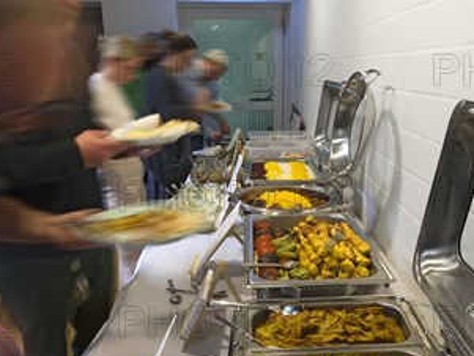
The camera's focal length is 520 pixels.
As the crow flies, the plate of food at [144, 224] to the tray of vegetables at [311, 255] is 39.5 centimeters.
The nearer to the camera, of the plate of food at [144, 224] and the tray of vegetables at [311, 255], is the plate of food.
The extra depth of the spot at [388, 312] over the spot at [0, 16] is 26.5 centimeters.
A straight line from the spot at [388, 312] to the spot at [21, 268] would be 78.9 centimeters long.
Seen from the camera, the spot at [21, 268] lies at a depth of 114.3 centimeters.
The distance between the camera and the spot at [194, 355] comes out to 96.5 centimeters.
